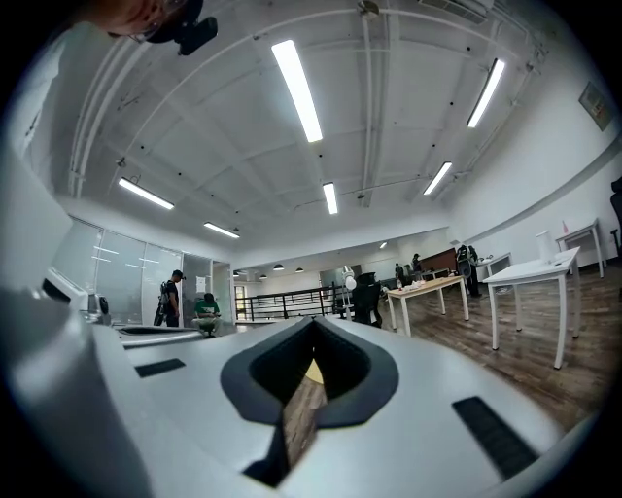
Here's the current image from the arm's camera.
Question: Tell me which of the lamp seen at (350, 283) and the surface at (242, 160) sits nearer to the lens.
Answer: The lamp seen at (350, 283), I think.

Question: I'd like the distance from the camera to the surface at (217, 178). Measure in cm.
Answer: 311.0 cm.

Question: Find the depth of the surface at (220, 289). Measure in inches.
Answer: I'd estimate 191.6 in.

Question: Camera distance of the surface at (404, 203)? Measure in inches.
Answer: 180.5 in, roughly.

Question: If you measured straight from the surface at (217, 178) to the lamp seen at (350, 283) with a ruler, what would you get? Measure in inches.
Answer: About 157.2 in, straight-line.

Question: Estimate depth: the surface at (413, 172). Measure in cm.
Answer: About 335.4 cm.

